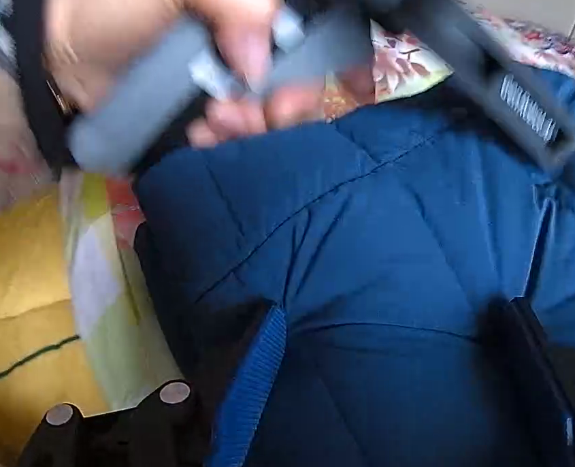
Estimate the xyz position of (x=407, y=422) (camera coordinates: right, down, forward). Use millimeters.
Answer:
(28, 49, 96)

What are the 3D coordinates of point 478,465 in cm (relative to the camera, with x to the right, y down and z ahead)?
(4.3, 5.8, 8.3)

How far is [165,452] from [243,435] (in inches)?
0.84

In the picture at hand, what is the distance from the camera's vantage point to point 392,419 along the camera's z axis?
0.097 metres

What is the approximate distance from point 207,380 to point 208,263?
4.6cm

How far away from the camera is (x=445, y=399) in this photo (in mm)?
97

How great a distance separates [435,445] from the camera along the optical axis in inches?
3.55

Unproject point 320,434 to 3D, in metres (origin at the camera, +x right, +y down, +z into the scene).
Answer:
(0.006, 0.052, 0.100)

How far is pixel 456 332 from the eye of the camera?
109 mm

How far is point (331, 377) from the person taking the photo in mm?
108

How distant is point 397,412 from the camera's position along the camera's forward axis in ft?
0.323

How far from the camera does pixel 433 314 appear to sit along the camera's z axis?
0.115 metres

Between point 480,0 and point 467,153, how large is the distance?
154.7 cm

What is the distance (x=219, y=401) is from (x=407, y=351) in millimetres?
55

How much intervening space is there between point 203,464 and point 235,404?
0.060 feet

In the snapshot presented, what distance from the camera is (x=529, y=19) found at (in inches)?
43.98

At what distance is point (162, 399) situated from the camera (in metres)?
0.083
